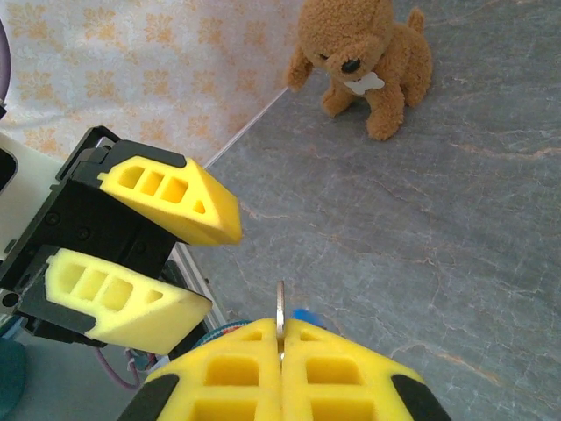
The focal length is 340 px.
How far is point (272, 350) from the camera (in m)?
0.07
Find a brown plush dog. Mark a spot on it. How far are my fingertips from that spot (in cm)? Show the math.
Where the fingertips would meet: at (285, 336), depth ≈ 9.3 cm
Brown plush dog: at (374, 57), depth ≈ 40.8 cm
Ahead = object depth - fingertip depth = 40.8 - 9.3 = 31.5 cm
Right of the fingertips ≈ 10.8 cm
Down from the fingertips ≈ -21.5 cm
Total distance = √(ahead² + right² + down²) = √(31.5² + 10.8² + (-21.5)²) = 39.6 cm
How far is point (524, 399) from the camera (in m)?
0.30
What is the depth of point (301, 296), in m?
0.45
